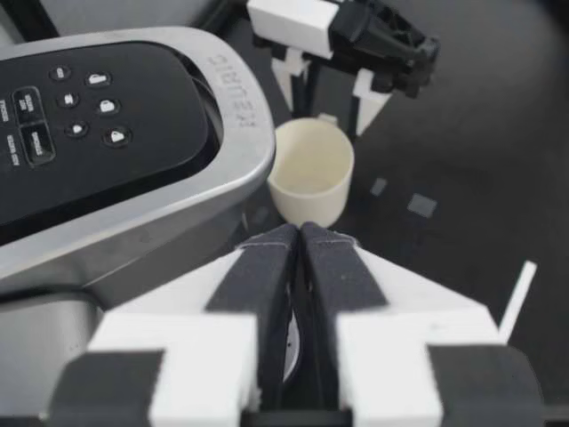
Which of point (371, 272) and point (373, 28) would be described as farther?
point (373, 28)

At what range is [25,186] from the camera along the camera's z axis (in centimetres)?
20.3

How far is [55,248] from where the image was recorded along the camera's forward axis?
0.198m

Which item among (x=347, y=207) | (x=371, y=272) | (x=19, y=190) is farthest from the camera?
(x=347, y=207)

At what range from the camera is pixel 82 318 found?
0.694 feet

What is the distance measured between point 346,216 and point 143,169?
1.082ft

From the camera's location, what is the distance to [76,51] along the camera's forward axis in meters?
0.237

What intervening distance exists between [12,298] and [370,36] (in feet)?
0.880

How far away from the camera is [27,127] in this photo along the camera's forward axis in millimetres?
215

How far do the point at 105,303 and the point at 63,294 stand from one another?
0.028 meters

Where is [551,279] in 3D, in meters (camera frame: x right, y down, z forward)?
(0.214, 0.060, 0.485)

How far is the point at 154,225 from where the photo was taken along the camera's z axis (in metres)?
0.211

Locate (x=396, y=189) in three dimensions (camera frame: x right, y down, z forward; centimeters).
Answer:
(8.9, -1.9, 53.3)

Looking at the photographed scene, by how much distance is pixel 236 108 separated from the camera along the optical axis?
0.776 feet

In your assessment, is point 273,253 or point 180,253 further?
point 180,253

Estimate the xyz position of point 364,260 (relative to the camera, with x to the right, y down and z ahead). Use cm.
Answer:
(1.0, 0.8, 9.3)

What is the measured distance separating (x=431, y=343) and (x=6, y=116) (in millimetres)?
208

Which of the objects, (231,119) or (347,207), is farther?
(347,207)

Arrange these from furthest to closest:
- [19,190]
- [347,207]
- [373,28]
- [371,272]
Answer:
[347,207]
[373,28]
[19,190]
[371,272]

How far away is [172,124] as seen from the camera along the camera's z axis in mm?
224

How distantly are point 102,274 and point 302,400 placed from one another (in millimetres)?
260

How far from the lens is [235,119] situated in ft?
0.767

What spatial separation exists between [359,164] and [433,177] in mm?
71
